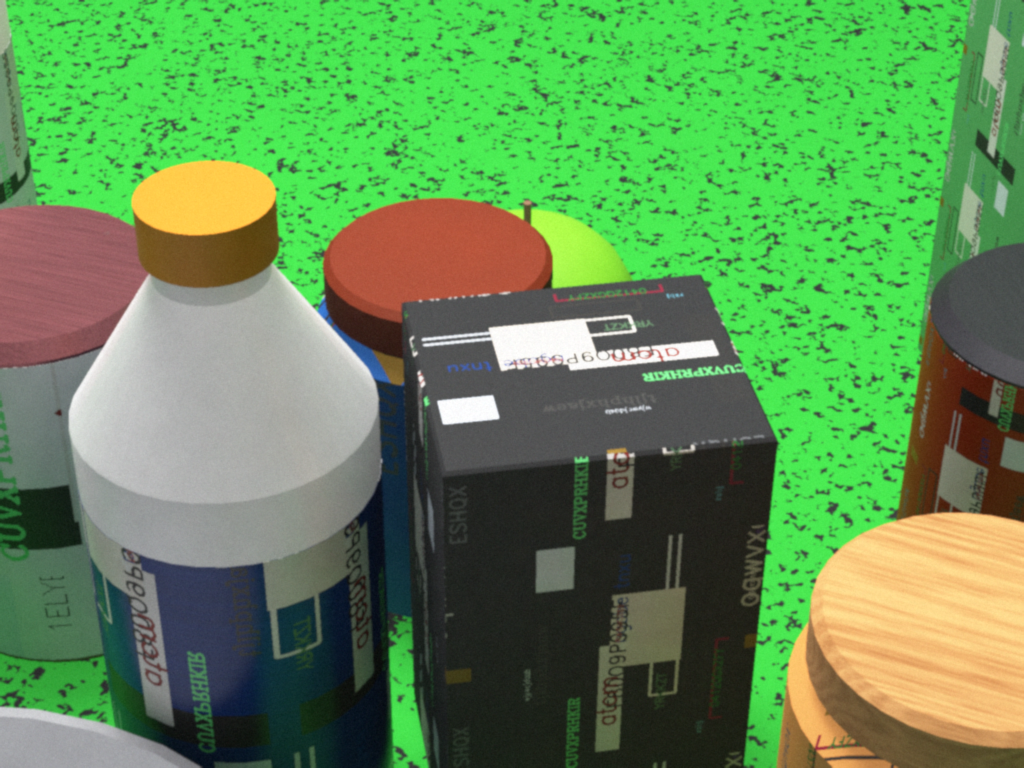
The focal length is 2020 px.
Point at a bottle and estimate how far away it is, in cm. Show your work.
Position in the image: (234, 497)
Edge pixels: (76, 473), (380, 460)
Apparent size = √((380 − 76)² + (473 − 460)²) = 304 px
True size ≈ 6.8 cm
Distance from the camera = focal length × true size / apparent size = 2020 × 6.8 / 304 = 45.2 cm
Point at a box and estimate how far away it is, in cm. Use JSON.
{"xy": [583, 527], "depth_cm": 44.5}
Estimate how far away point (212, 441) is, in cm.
42.9
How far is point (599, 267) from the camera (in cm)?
62.6
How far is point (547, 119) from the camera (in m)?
0.824
